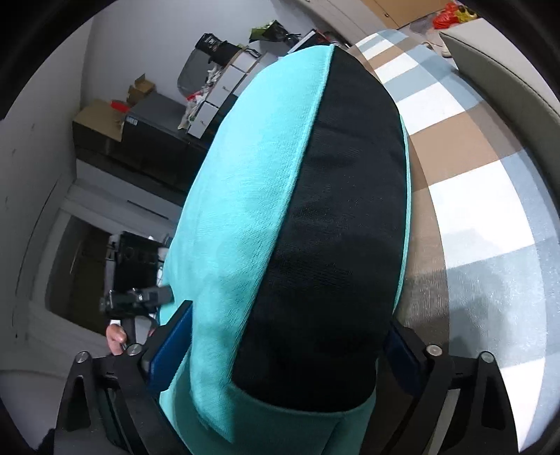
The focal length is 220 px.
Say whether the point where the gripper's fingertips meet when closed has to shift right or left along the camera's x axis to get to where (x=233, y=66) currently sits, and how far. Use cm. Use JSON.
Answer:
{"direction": "left", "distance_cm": 35.4}

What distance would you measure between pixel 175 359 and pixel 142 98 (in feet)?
7.766

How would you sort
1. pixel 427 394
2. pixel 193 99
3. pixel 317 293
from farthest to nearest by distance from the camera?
pixel 193 99
pixel 317 293
pixel 427 394

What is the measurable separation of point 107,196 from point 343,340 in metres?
3.603

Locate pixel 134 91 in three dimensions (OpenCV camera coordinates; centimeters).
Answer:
(-148.3, -148.2, 133.6)

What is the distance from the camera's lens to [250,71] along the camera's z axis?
1124 mm

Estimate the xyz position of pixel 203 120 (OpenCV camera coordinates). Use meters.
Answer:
(-0.662, -0.995, 1.469)

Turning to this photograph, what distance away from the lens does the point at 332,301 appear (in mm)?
82

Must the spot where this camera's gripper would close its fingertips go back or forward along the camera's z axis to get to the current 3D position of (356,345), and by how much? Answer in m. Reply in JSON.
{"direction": "back", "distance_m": 0.046}

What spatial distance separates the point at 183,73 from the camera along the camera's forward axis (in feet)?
4.372

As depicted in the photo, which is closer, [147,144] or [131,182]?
[147,144]

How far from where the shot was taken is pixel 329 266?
8.3cm

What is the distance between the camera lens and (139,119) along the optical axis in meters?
1.372

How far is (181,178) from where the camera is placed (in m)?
2.175

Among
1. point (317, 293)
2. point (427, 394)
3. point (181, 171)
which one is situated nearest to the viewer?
point (427, 394)

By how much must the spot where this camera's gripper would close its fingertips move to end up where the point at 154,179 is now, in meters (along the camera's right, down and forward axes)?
(-1.616, -0.819, 2.102)

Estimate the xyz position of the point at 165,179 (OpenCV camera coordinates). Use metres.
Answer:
(-1.420, -0.746, 2.214)

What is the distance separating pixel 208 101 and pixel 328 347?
5.864 ft

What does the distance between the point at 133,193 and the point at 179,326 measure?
316.1 centimetres

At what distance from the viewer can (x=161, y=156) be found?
5.987 feet

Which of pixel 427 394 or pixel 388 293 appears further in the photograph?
pixel 388 293

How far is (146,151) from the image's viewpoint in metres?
1.739

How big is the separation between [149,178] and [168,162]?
0.553m

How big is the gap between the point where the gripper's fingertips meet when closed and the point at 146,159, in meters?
2.483

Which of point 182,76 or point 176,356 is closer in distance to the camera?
point 176,356

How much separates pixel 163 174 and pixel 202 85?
1133mm

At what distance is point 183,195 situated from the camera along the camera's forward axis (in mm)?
2528
